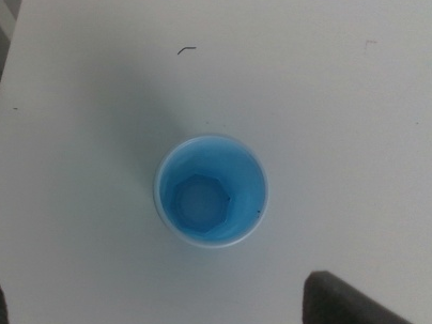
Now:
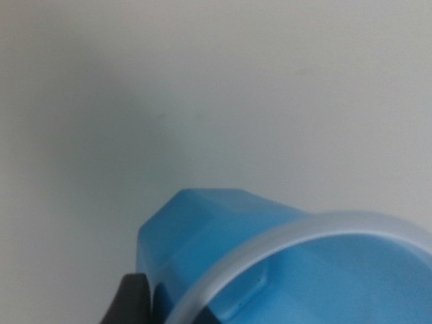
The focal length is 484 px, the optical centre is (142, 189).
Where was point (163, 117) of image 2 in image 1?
[206, 131]
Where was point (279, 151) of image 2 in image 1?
[260, 155]
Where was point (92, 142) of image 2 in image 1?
[171, 138]
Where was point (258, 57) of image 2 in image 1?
[254, 112]
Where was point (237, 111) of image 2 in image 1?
[242, 134]
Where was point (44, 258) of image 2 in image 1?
[139, 188]
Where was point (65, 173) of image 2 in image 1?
[156, 150]
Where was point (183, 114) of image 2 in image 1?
[216, 132]
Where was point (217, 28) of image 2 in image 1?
[236, 97]
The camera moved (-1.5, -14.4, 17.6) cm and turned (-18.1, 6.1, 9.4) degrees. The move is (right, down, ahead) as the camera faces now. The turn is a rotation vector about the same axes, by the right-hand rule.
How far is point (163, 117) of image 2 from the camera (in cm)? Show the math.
In image 1: (206, 131)
Lens distortion: small
With the camera's turn undone = (206, 131) rotated by (18.1, -6.1, -9.4) degrees = (133, -41)
Parallax in y = -41 − 117 = -158 px
Pixels from centre = -41 − 189 = -230 px
Depth = (focal length × move down − pixels from centre × move ahead) ÷ parallax = (484 × (-14.4) − (-230) × 17.6) ÷ (-158) = (-6969.6 − (-4048)) ÷ (-158) = -2921.6 ÷ (-158) = 18.5 cm
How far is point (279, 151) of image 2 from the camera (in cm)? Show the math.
In image 1: (260, 155)
Lens distortion: small
With the camera's turn undone = (260, 155) rotated by (18.1, -6.1, -9.4) degrees = (193, -21)
Parallax in y = -21 − 151 = -172 px
Pixels from centre = -21 − 189 = -210 px
Depth = (focal length × move down − pixels from centre × move ahead) ÷ parallax = (484 × (-14.4) − (-210) × 17.6) ÷ (-172) = (-6969.6 − (-3696)) ÷ (-172) = -3273.6 ÷ (-172) = 19.0 cm
